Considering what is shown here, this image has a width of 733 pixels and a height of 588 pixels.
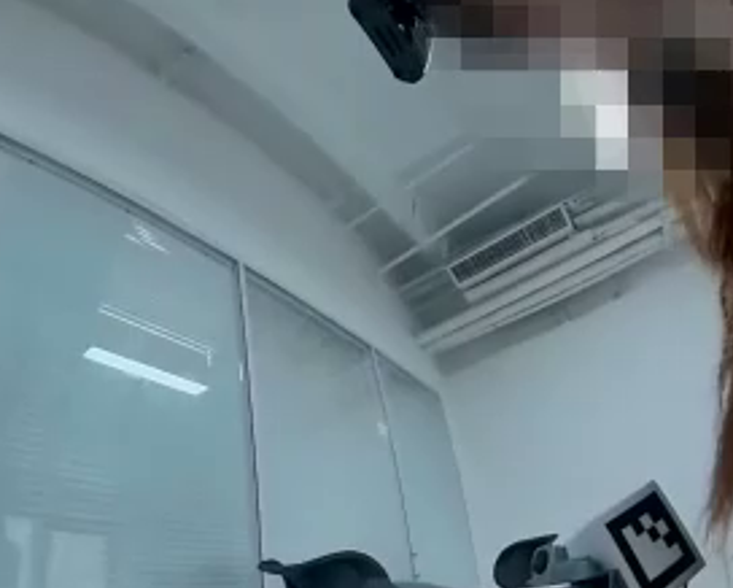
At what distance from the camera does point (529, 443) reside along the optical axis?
2943 millimetres

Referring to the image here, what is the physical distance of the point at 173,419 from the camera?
3.286 feet

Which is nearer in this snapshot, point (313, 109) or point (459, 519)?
point (313, 109)

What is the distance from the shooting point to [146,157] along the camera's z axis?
1505 millimetres

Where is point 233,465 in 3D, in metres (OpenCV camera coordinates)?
(-0.374, 0.517, 1.115)

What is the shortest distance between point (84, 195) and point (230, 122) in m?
1.390

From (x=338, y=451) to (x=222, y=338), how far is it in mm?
712

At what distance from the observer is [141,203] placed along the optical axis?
131.8cm

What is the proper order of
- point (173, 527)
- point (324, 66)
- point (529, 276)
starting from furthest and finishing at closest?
point (529, 276) > point (324, 66) > point (173, 527)

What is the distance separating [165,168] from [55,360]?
42.24 inches

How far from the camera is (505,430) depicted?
10.021 feet

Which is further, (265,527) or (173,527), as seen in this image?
(265,527)

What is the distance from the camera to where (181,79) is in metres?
2.042

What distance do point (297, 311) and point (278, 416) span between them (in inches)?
24.06

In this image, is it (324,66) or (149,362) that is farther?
(324,66)

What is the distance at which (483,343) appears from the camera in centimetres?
347.6

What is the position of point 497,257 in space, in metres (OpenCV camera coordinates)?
(0.935, -0.267, 3.164)

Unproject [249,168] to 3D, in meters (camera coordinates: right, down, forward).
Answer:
(-0.614, -0.727, 2.272)

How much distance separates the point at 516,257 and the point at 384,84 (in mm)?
1457

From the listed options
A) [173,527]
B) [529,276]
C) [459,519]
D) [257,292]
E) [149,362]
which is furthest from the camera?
[529,276]

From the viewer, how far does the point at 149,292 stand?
1.160 m

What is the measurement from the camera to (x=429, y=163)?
2.876 m

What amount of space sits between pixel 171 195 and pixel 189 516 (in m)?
1.224
